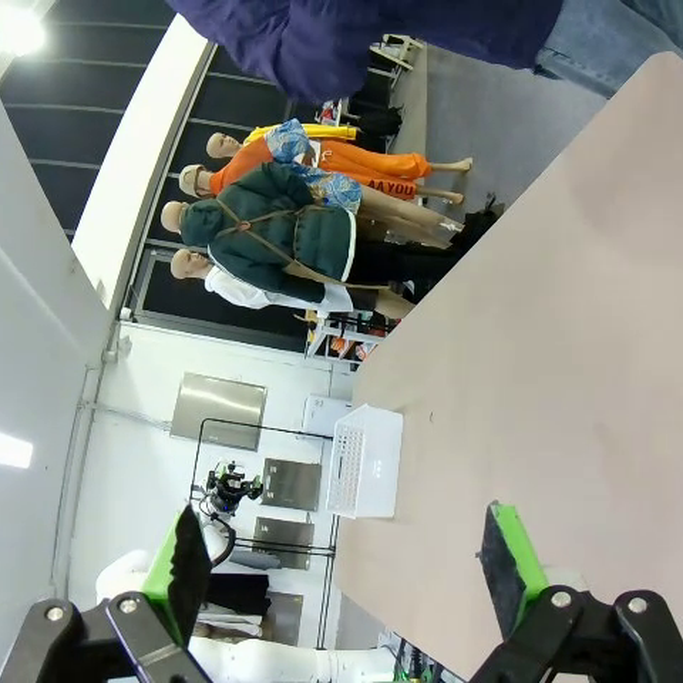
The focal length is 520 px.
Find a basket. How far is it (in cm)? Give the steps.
Location: (369, 433)
Endpoints: (359, 517), (370, 407)
Span in the image = √((370 − 359)² + (517 − 407)²) = 111 px
Physical span ≈ 20.1 cm
Distance = focal length × physical span ÷ span in the image = 520 × 20.1 ÷ 111 = 94.2 cm
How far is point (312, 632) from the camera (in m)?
4.097
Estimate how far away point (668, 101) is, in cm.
34.4
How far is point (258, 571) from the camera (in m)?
4.137
